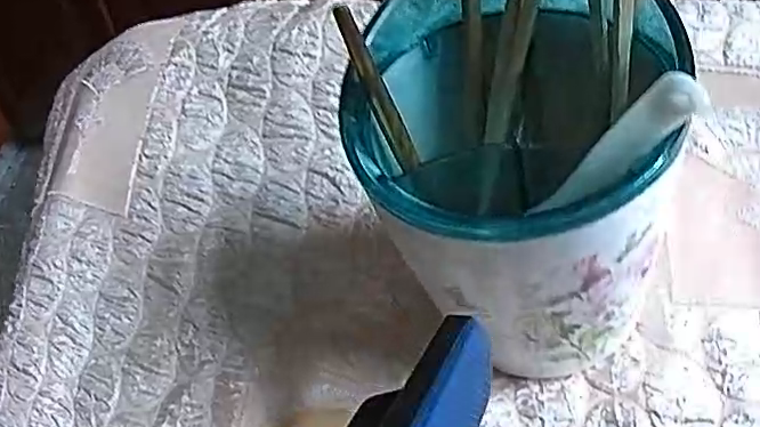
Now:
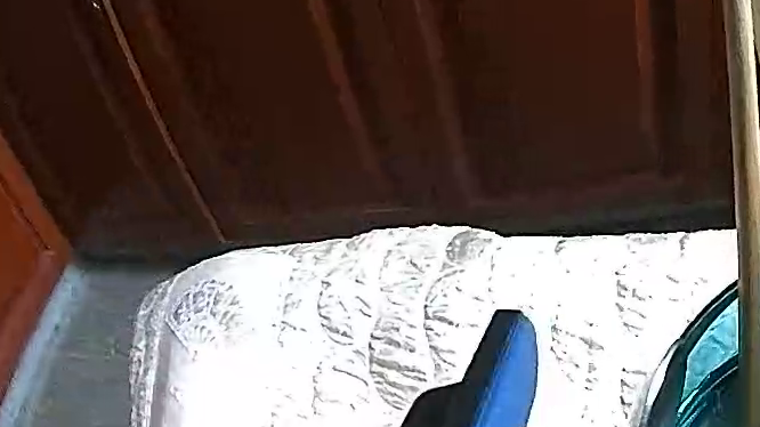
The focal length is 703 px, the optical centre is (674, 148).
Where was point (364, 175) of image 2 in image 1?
hidden
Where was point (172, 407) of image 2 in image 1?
[74, 134]
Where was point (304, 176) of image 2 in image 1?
hidden
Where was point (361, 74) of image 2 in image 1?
out of view
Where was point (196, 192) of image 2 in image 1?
hidden
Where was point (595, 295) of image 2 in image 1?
hidden
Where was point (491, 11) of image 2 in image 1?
out of view
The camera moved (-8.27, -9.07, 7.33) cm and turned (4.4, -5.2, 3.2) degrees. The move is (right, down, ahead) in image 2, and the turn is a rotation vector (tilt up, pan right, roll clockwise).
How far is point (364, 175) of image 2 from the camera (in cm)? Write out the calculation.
In image 1: hidden, so can't triangulate
Estimated depth ≈ 94.5 cm
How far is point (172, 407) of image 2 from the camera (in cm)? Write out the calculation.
In image 1: (74, 134)
Lens distortion: too large to triangulate
Estimated depth ≈ 26.0 cm
